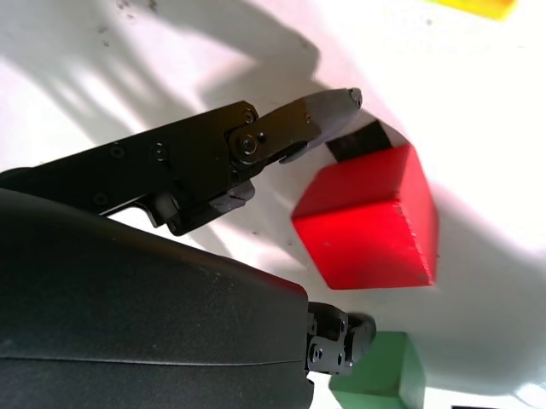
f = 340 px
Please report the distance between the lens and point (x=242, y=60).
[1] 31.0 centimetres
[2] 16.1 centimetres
[2] 16.1 centimetres
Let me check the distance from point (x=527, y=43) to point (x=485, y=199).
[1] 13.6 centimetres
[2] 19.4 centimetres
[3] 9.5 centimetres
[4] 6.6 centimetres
[4] 6.6 centimetres
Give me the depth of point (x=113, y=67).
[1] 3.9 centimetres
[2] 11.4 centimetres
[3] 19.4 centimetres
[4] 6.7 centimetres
[3] 19.4 centimetres
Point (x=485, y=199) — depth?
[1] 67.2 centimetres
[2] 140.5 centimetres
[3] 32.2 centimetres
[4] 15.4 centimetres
[4] 15.4 centimetres
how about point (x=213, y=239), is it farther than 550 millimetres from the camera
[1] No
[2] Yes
[1] No
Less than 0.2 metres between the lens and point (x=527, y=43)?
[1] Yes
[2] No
[1] Yes
